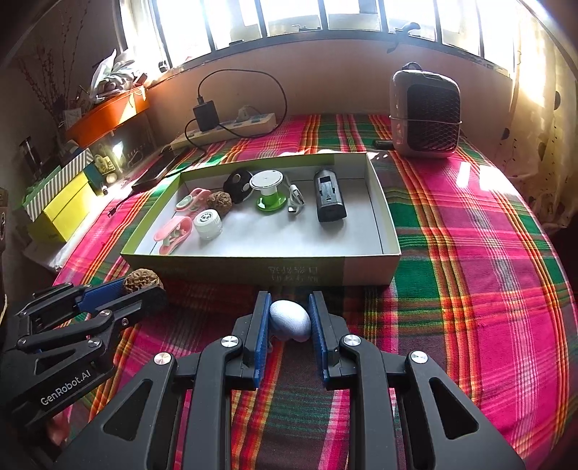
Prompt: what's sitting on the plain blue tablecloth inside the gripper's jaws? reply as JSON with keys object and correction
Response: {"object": "white ball", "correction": "the tablecloth isn't plain blue, it's a multicolored plaid with lots of red and green"}

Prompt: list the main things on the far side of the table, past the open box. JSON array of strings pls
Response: ["power strip", "black plug with cable", "dark rounded speaker-like device", "dark flat object"]

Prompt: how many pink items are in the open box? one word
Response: Two

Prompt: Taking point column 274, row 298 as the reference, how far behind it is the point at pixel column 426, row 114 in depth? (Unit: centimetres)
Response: Roughly 5.4 centimeters

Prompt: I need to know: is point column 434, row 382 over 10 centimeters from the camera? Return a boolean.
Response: False

